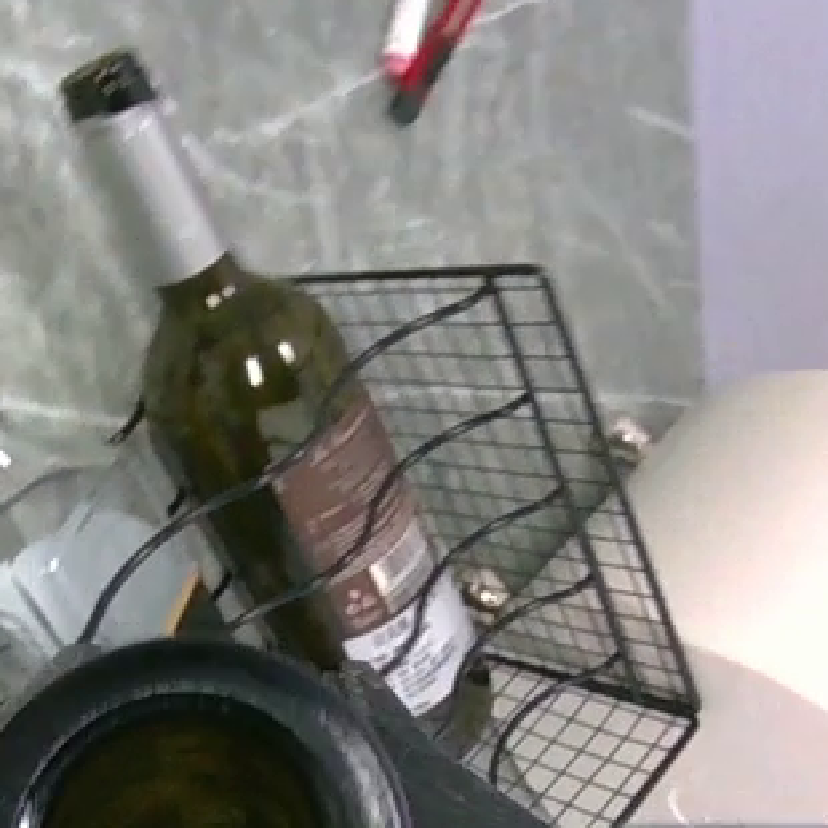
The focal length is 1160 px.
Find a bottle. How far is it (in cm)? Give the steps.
Location: (249, 391)
Edges: (164, 460), (346, 372)
Size in the image = √((346 − 164)² + (460 − 372)²) = 202 px
True size ≈ 7.1 cm
Distance = focal length × true size ÷ size in the image = 1160 × 7.1 ÷ 202 = 40.8 cm
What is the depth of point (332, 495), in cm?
39.6
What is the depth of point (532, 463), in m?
0.58
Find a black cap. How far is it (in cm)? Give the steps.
Location: (108, 86)
Edges: (62, 98), (144, 74)
Size in the image = √((144 − 62)² + (98 − 74)²) = 85 px
True size ≈ 2.6 cm
Distance = focal length × true size ÷ size in the image = 1160 × 2.6 ÷ 85 = 35.5 cm
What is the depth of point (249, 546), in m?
0.41
